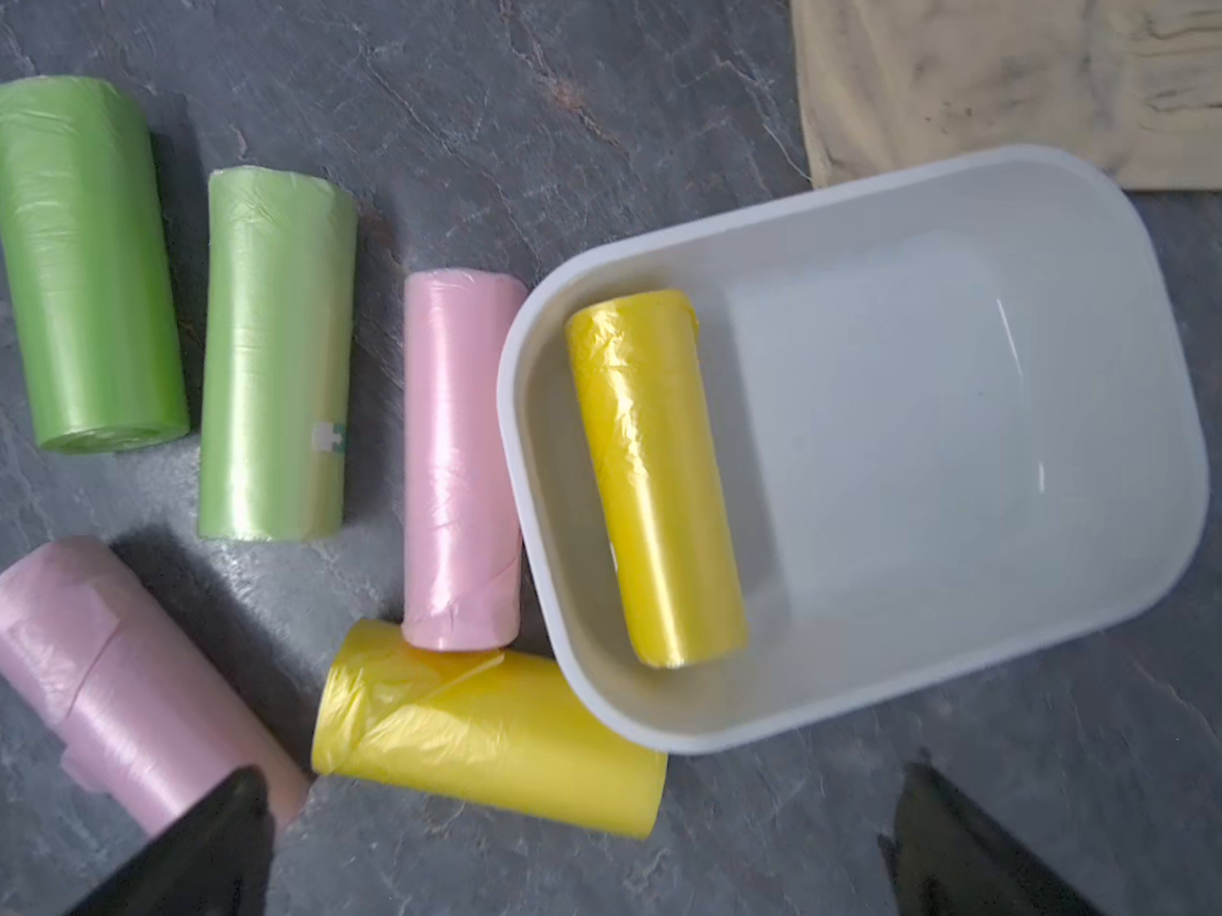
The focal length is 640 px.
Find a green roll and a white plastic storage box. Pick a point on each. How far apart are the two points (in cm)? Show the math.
Green roll: at (69, 155), depth ≈ 22.9 cm
White plastic storage box: at (951, 405), depth ≈ 28.5 cm
Gap across the image ≈ 35.7 cm
Depth gap = 28.5 - 22.9 = 5.6 cm
Straight-line distance = sqrt(gap across the image^2 + depth gap^2) = sqrt(35.7^2 + 5.6^2) = 36.1 cm
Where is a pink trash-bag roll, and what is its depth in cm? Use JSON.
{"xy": [69, 627], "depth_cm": 22.0}
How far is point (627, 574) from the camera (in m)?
0.23
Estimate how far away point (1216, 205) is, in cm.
29.8
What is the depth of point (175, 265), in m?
0.27
